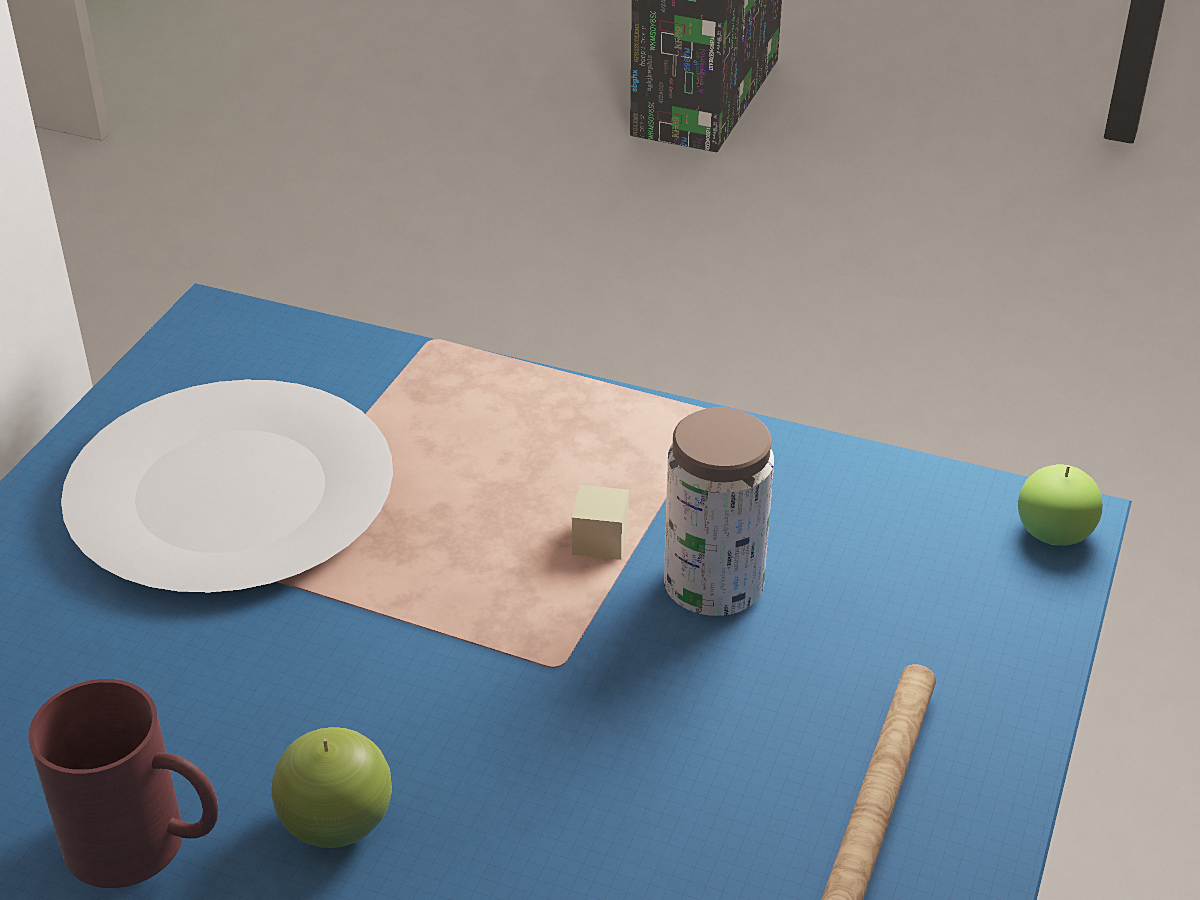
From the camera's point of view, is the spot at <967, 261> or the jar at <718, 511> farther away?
The spot at <967, 261>.
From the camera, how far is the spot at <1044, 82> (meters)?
3.67 metres.
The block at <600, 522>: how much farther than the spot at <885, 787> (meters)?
0.18 metres.
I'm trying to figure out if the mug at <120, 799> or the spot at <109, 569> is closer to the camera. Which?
The mug at <120, 799>.
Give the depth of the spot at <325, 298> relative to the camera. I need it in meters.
3.07 metres.
